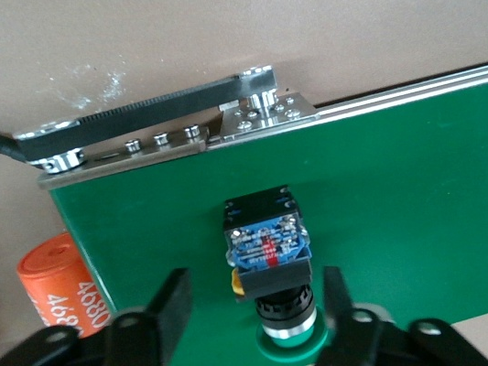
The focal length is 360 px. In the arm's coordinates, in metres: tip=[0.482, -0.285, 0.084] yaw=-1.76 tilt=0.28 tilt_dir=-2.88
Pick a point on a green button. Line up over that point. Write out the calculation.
Green button: pixel (270, 271)
Where the gripper would land: (257, 284)
Error right in the image: about 0.006 m
Error up in the image: about 0.010 m
Image right, in the arm's axes = (cos(yaw), sin(yaw)) = (cos(-1.76), sin(-1.76)) = (-0.188, -0.982)
Image up, in the arm's axes = (-sin(yaw), cos(yaw)) = (0.982, -0.188)
Move = error right * image right + error up * image up = 0.006 * (-0.188, -0.982) + 0.010 * (0.982, -0.188) = (0.009, -0.008) m
Target = tip + move = (0.482, -0.285) + (0.009, -0.008) = (0.491, -0.293) m
Length of the move = sqrt(0.009^2 + (-0.008)^2) = 0.012 m
Lined up before moving (within 0.02 m)? 0.012 < 0.02, so yes
